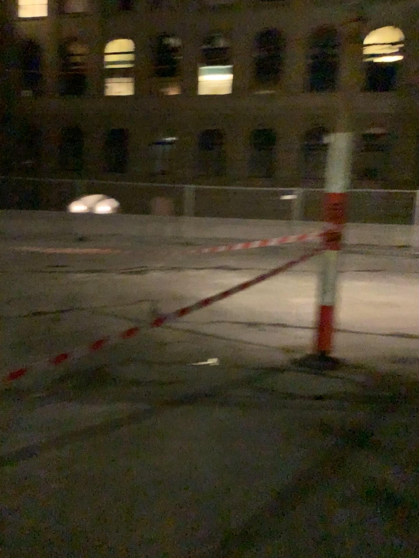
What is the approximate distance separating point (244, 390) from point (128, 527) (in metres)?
1.60

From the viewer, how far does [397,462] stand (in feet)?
8.21

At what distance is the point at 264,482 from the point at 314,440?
1.78 feet

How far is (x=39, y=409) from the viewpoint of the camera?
3084 millimetres

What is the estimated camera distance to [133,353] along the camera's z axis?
4.21m

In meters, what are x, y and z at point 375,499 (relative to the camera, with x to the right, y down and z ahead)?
(0.79, 1.07, 2.19)

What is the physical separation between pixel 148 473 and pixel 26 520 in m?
0.61

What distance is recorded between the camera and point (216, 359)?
4.08 m

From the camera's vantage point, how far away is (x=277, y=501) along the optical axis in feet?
7.08

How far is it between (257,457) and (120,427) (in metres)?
0.88

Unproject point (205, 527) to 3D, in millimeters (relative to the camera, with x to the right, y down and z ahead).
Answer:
(-15, 1085, 1979)

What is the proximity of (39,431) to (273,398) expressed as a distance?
156 cm

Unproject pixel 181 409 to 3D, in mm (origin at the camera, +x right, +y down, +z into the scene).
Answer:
(-184, 917, 3109)

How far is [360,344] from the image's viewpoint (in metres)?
4.61

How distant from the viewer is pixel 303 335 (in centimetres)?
481

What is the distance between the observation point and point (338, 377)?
3.74 m

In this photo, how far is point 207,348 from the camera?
4.36m
